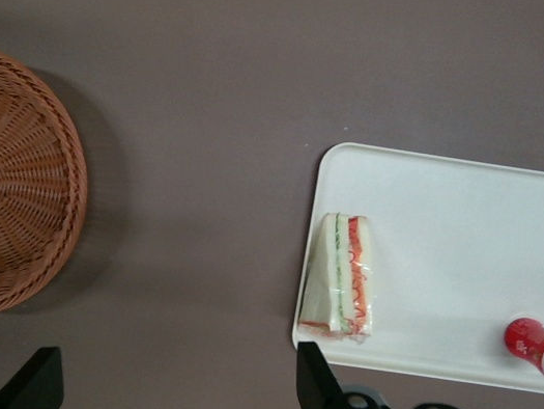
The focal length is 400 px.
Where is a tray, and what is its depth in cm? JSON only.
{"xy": [442, 214], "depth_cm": 47.8}
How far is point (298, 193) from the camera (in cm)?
48.1
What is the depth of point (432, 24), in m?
0.47
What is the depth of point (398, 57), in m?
0.47
